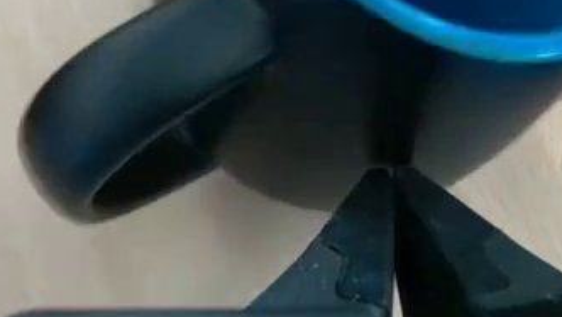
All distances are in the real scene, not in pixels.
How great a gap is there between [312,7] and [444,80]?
0.93 inches

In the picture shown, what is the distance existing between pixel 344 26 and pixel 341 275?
37 mm

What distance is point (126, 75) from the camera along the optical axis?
85mm

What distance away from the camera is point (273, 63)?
92 mm

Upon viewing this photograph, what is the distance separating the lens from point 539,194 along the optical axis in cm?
20.9

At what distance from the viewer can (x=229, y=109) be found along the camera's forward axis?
4.23 inches

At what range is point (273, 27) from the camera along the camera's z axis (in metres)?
0.088

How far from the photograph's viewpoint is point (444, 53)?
0.259 feet

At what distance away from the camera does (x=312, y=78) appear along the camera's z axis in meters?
0.091

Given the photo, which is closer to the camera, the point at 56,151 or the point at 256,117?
the point at 56,151

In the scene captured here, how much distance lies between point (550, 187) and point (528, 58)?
0.490 feet

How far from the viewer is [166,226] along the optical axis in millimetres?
170

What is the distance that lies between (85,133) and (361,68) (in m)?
0.043

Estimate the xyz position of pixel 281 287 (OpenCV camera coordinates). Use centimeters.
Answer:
(0.0, 1.4, 6.4)

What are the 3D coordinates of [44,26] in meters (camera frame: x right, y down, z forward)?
(-0.074, -0.042, 0.177)

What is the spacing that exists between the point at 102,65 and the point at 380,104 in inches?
1.75

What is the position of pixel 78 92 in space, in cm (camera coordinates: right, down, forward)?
(-3.0, -1.0, 8.4)

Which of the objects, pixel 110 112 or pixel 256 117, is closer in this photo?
pixel 110 112

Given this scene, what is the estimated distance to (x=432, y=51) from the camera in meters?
0.079

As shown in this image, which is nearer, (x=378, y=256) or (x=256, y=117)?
(x=378, y=256)

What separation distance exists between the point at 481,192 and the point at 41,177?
16.2 centimetres
